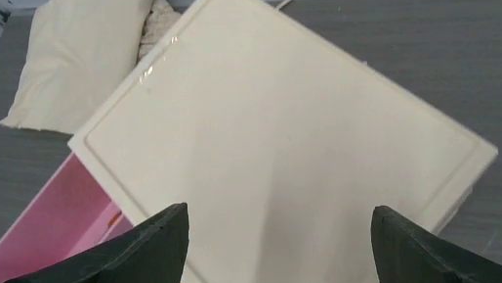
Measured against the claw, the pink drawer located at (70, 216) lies left.
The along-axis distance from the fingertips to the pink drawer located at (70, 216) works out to 0.09 m.
